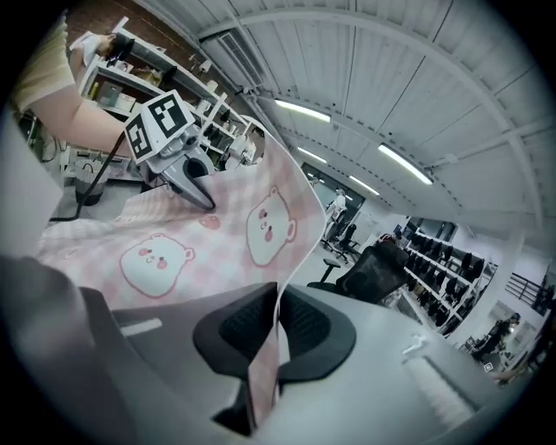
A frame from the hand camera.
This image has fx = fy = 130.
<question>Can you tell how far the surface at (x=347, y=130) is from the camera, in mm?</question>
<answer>Estimated at 2513 millimetres.</answer>
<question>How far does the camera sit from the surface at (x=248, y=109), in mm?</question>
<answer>Around 3119 millimetres.</answer>
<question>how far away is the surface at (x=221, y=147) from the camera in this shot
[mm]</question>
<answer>I'd estimate 2984 millimetres.</answer>
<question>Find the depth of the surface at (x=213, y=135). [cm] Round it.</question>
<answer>I'd estimate 210 centimetres.</answer>
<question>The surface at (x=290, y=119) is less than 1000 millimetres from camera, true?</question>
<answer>no</answer>
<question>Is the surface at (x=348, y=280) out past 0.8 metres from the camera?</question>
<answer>yes</answer>
